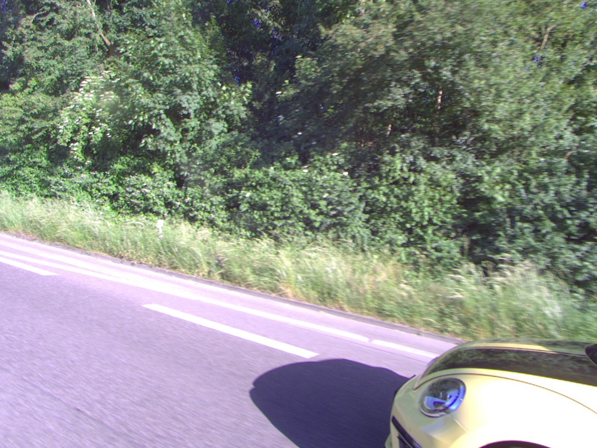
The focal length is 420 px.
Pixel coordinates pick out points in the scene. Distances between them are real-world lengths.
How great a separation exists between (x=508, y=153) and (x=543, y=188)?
1833 mm

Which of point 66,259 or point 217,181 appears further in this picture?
point 217,181

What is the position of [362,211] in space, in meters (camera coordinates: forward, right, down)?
(11.56, 1.73, -0.32)

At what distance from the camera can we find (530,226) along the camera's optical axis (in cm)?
942

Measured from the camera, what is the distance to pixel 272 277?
9417 mm

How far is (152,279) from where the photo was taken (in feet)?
30.7

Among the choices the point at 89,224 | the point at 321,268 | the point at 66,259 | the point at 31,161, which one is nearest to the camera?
the point at 321,268

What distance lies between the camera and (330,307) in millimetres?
8576

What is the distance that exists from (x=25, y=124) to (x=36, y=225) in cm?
590

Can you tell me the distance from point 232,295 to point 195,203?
5811 mm

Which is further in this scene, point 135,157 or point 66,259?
point 135,157

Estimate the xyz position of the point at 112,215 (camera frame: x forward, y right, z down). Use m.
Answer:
(15.90, -7.02, -0.30)

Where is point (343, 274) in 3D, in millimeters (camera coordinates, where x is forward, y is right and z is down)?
(9154, 978, 1047)

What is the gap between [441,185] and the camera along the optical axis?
10.9 meters

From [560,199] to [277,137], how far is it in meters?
8.24

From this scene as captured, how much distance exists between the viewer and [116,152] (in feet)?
54.5

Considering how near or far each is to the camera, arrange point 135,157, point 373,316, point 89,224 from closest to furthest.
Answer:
point 373,316 → point 89,224 → point 135,157

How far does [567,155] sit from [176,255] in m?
10.9

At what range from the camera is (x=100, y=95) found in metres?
15.6

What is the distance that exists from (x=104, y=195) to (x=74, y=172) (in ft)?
5.59

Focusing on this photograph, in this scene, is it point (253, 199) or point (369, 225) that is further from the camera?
point (253, 199)

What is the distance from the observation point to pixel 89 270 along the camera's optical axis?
9552 mm

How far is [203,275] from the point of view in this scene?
10.4 m
